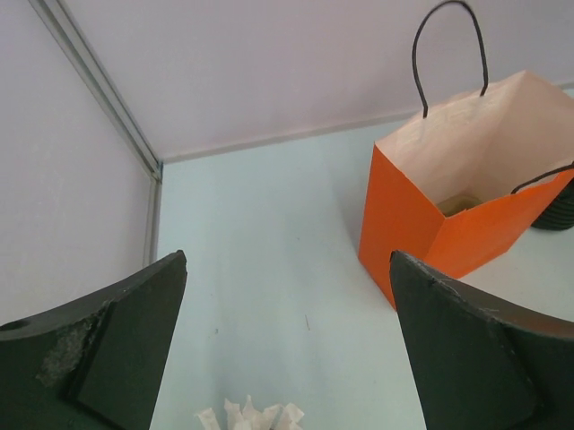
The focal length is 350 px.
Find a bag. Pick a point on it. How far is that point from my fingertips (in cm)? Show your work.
Where the fingertips would meet: at (285, 259), depth: about 14.9 cm
Bag: at (455, 192), depth: about 55.9 cm
Forward = object depth - fingertip depth = 55.9 - 14.9 = 41.0 cm
Right of the fingertips: about 26.7 cm
Down from the fingertips: about -5.9 cm
Straight-line distance = sqrt(forward^2 + right^2 + down^2) = sqrt(41.0^2 + 26.7^2 + (-5.9)^2) = 49.3 cm
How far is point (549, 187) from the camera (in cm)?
33.5
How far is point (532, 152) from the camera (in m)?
0.43
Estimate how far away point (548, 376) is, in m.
0.06
